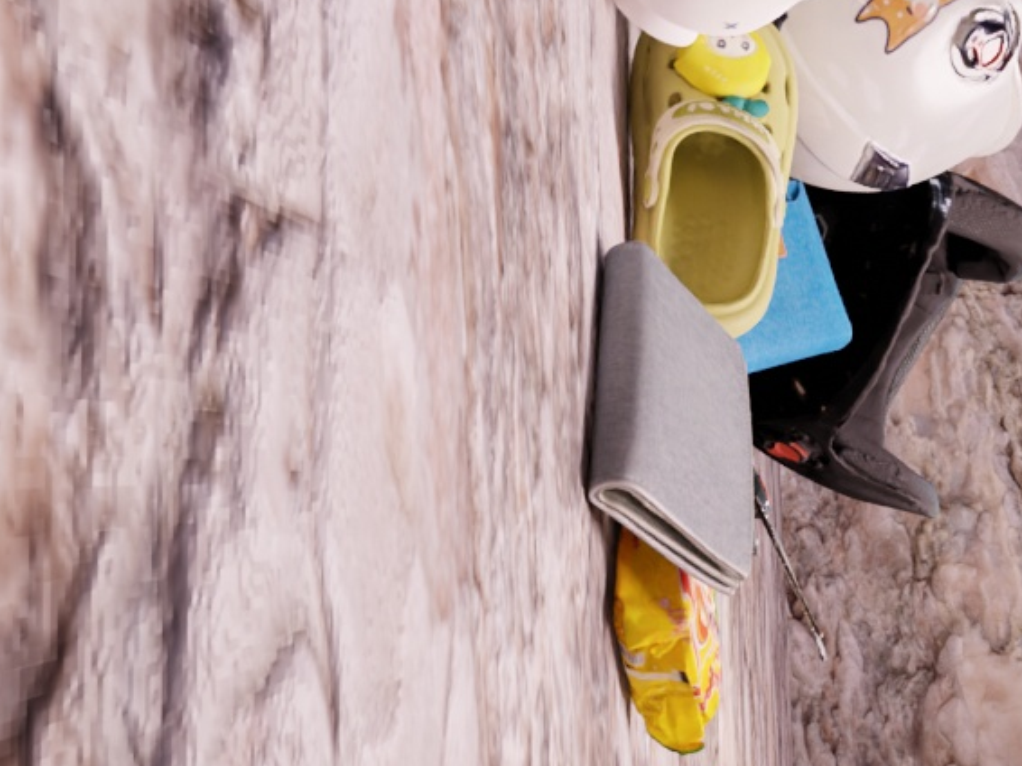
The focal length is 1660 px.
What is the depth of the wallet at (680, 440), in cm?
72.8
